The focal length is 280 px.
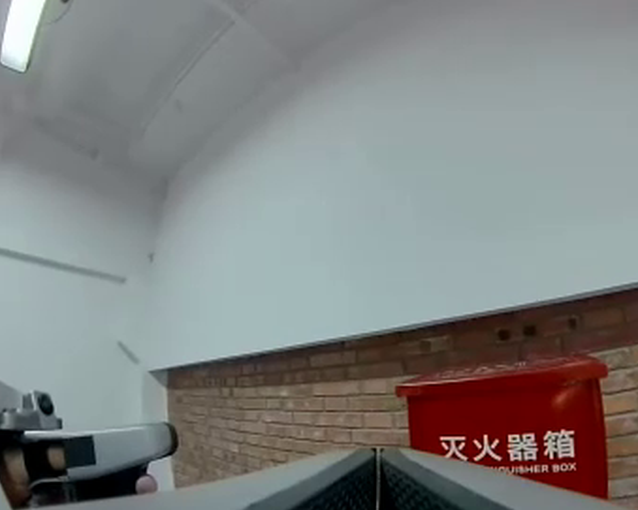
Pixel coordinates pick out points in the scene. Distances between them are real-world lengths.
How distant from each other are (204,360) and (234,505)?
1.550m

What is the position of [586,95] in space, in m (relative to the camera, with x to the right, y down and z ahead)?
(0.750, -0.523, 0.573)

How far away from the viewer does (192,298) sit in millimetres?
1660

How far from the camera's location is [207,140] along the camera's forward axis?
7.396 ft

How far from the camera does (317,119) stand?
4.425ft

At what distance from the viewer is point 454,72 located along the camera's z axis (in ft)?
2.998

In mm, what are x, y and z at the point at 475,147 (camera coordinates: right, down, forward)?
(460, -346, 772)

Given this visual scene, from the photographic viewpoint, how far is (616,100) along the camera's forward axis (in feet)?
1.662

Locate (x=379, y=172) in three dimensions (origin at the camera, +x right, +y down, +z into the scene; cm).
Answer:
(20.4, -29.8, 98.9)

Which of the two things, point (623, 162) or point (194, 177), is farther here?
point (194, 177)

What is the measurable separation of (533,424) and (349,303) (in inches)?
25.62

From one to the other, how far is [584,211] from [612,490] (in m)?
0.758

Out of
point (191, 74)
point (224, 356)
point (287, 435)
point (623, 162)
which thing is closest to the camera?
point (623, 162)

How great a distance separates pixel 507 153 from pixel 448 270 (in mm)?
393

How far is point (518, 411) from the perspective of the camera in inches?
12.82

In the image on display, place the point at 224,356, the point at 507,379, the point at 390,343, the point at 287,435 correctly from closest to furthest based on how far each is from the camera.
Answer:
the point at 507,379 < the point at 390,343 < the point at 287,435 < the point at 224,356

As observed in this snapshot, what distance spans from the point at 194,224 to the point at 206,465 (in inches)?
59.44

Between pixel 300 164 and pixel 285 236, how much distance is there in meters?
0.344

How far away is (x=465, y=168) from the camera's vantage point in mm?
773

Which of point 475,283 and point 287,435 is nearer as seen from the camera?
point 475,283

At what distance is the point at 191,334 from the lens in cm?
157.9

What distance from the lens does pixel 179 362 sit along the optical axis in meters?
1.611
